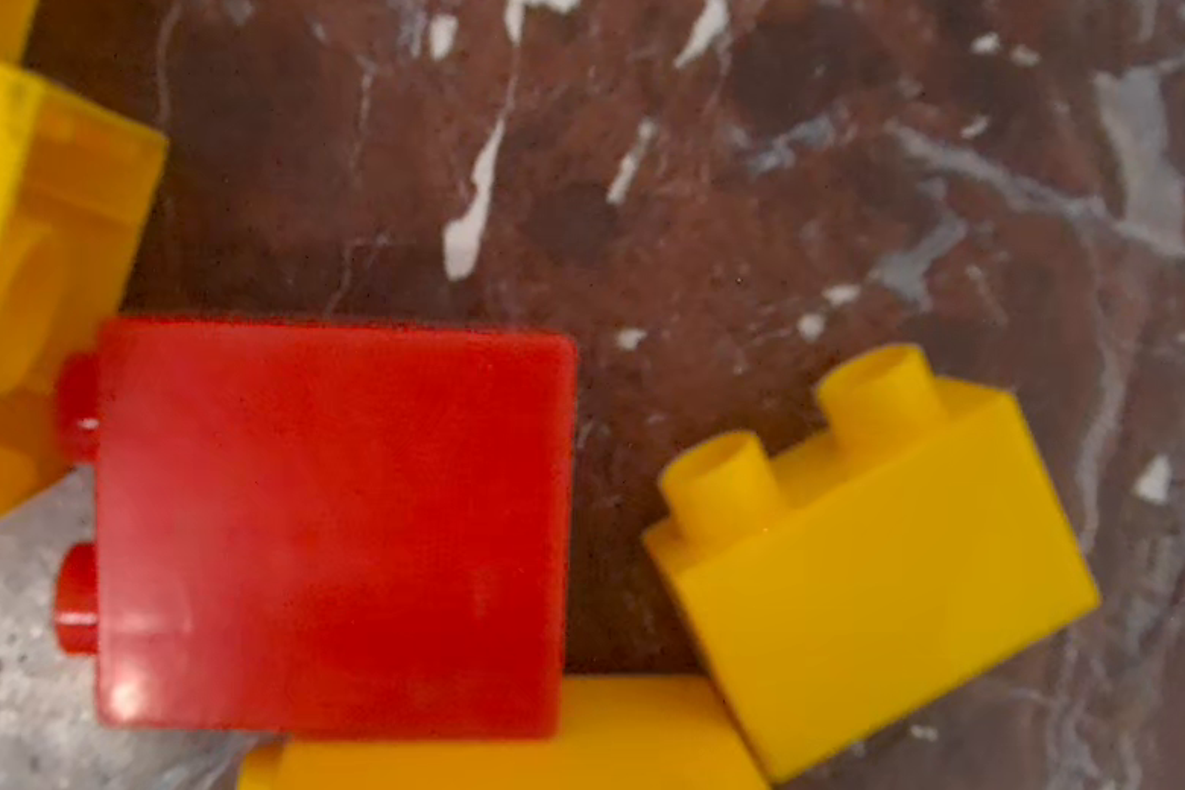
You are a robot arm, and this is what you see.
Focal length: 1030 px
### I'd like to know the width of the small yellow brick at [874, 552]. [centimetres] Just the number.
3.2

### What distance is the red brick at [328, 521] from the camera at, in centimetres? Just the number.
8.1

### What's the distance from my viewpoint to the small yellow brick at [874, 552], in centimetres? Just the number.
8.6

